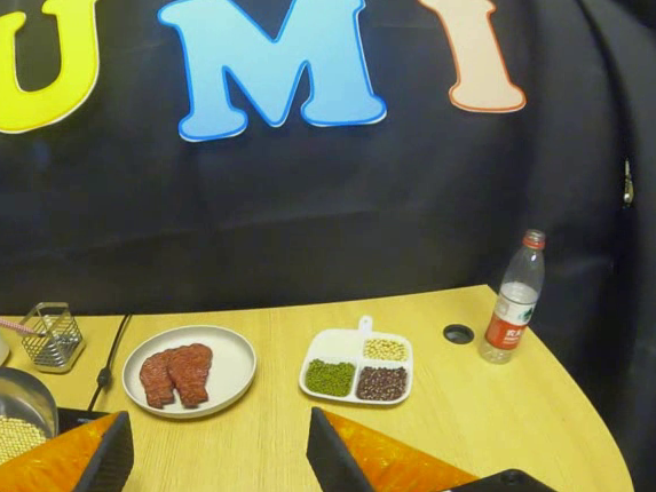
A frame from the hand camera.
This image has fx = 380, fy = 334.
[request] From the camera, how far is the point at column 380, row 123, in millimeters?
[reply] 604 millimeters, roughly.
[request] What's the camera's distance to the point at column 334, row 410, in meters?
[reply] About 0.447 meters from the camera.
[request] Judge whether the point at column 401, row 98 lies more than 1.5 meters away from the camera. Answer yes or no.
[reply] No
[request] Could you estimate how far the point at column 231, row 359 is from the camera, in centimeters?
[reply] The point at column 231, row 359 sits about 53.1 centimeters away.
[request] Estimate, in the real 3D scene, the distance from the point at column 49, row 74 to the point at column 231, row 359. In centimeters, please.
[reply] About 63.5 centimeters apart.
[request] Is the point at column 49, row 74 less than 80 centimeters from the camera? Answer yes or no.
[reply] Yes
